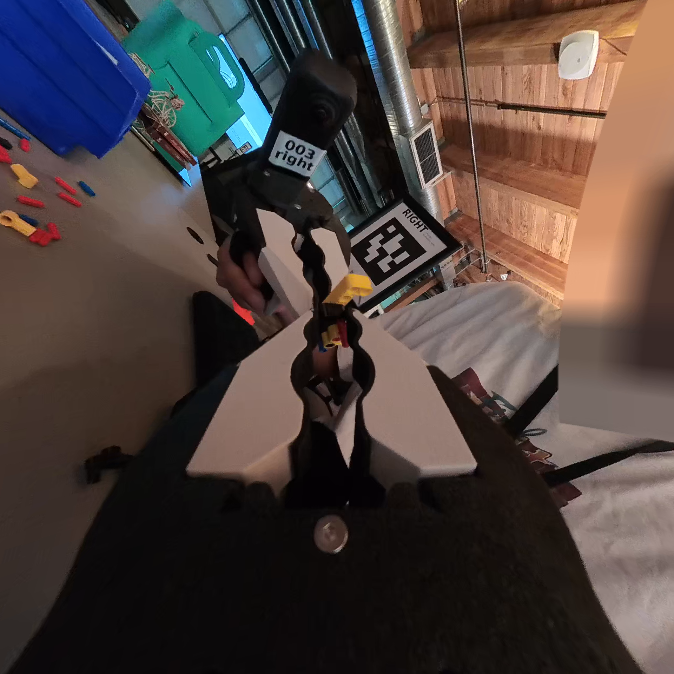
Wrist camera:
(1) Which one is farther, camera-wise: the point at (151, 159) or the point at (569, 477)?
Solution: the point at (151, 159)
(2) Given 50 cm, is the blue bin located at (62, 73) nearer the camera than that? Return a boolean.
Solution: true
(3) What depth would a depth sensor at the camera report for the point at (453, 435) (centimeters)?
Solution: roughly 7.2 cm
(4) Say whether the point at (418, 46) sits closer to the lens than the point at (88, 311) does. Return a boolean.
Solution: false
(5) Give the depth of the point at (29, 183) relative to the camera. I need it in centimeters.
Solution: roughly 21.2 cm
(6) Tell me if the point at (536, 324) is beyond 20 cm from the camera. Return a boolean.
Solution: true
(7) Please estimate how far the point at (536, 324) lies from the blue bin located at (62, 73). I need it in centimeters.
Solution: roughly 52.4 cm
